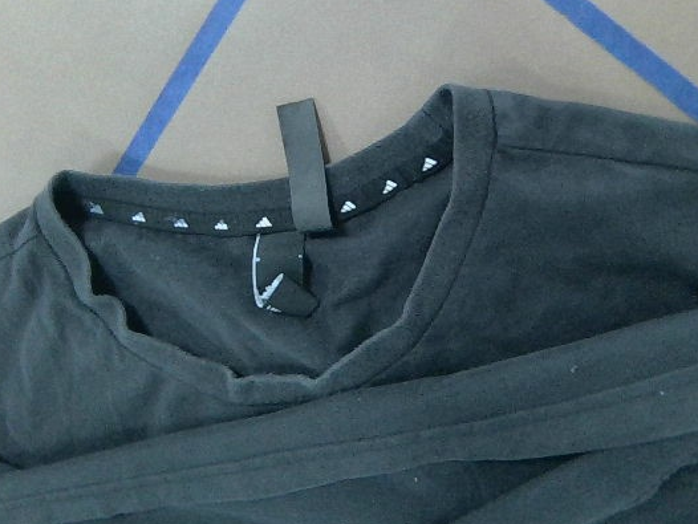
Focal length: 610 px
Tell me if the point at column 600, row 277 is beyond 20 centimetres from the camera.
Yes

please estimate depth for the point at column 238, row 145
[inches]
Along the camera's viewing axis, the point at column 238, row 145 is 10.5 inches out.

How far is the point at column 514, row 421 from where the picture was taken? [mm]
Seen from the camera, the point at column 514, row 421 lies at a depth of 248 millimetres.

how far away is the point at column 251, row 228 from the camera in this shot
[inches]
The distance from the camera to the point at column 251, row 228 is 10.5 inches.

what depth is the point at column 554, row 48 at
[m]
The depth of the point at column 554, row 48 is 0.233 metres.

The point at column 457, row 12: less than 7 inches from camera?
No

